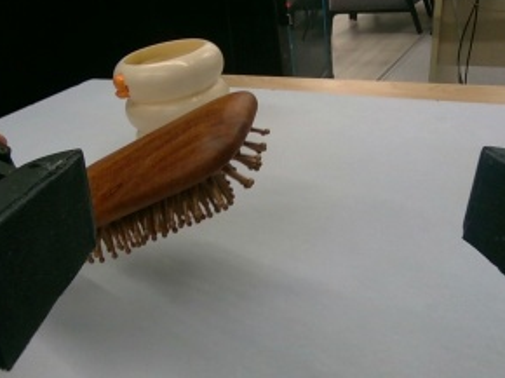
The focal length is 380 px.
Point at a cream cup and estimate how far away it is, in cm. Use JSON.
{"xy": [168, 82], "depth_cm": 32.0}
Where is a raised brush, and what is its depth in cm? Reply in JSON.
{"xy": [171, 161], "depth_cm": 17.3}
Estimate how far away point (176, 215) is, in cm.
18.2
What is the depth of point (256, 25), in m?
1.586
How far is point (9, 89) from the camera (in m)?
1.177
